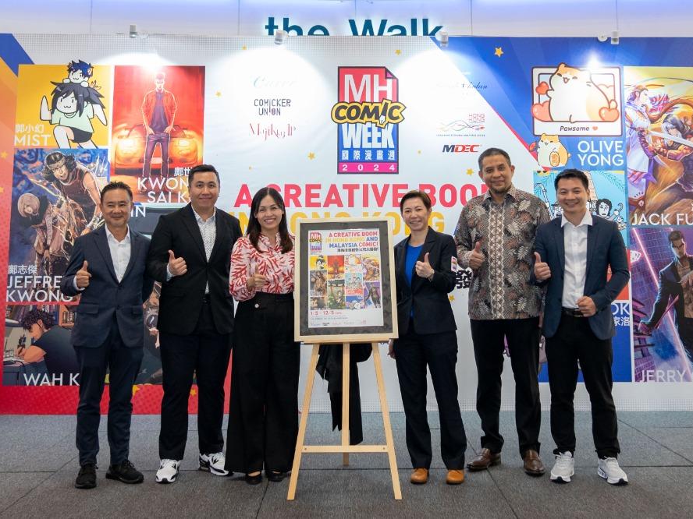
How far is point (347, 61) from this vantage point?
15.0ft

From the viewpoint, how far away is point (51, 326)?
433 cm

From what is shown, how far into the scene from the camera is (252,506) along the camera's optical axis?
7.91ft

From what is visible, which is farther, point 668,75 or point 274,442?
point 668,75

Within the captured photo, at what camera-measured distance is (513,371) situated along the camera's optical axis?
9.62ft

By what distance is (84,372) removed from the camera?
2.74m

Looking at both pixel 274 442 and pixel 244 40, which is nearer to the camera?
pixel 274 442

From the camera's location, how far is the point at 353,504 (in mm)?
2429

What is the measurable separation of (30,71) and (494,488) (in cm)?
513

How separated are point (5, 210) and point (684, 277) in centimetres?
617

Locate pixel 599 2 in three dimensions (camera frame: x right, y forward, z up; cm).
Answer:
(266, 501, 270)

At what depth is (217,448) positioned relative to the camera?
2.93m

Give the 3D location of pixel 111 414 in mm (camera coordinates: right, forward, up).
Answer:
(-1357, 2791, -899)

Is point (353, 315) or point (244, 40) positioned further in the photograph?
point (244, 40)

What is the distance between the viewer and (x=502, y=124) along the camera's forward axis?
177 inches

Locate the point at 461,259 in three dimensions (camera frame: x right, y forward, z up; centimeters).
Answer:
(71, 296, 0)

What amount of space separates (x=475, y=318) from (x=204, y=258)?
1691 millimetres

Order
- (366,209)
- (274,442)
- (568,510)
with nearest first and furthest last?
(568,510) < (274,442) < (366,209)

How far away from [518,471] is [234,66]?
410cm

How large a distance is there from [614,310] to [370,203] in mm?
2427

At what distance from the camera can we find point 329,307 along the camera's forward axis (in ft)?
8.50

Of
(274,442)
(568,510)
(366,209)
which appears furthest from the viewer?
(366,209)

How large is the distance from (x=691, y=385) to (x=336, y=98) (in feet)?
13.7
